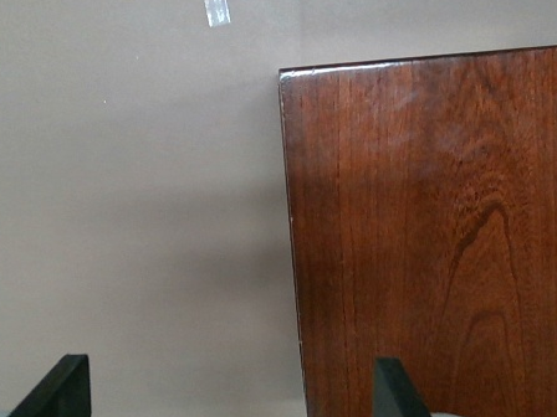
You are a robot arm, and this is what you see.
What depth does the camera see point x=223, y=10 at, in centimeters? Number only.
52.6
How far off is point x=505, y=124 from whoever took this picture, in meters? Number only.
0.356
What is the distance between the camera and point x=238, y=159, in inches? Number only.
22.4
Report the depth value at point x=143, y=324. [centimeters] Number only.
61.8
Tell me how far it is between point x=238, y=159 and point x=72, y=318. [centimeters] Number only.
29.7
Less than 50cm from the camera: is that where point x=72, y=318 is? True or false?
false
